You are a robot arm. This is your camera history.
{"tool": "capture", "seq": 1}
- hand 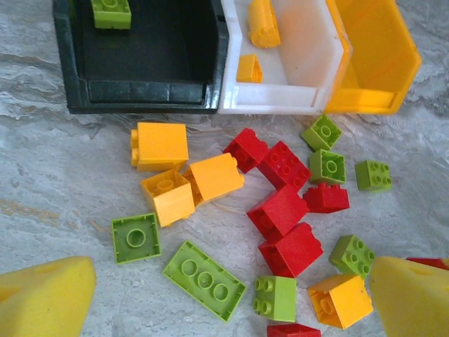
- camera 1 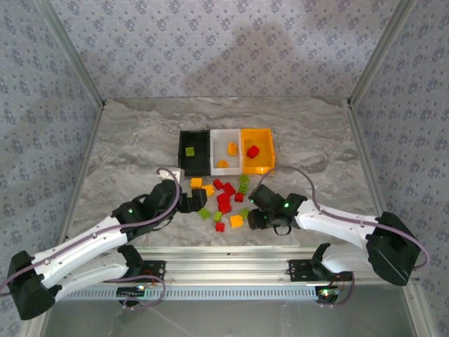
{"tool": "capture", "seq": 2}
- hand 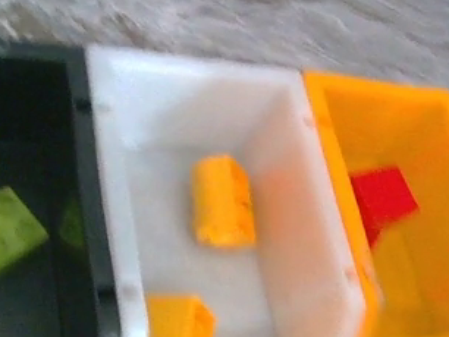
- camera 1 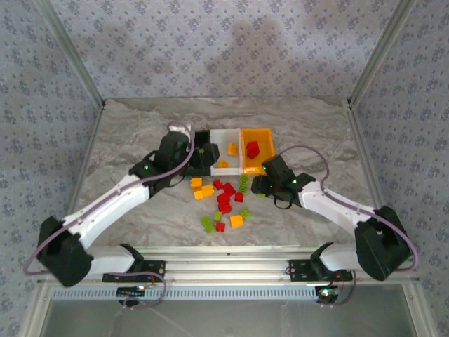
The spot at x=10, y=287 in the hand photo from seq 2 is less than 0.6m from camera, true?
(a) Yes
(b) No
(a) Yes
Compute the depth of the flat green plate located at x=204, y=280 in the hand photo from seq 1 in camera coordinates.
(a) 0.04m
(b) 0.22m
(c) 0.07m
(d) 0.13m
(b) 0.22m
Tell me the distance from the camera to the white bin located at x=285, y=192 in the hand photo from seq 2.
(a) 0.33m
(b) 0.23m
(a) 0.33m
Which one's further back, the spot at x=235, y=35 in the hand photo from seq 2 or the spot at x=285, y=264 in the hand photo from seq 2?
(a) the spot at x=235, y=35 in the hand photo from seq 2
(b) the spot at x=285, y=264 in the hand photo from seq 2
(a) the spot at x=235, y=35 in the hand photo from seq 2
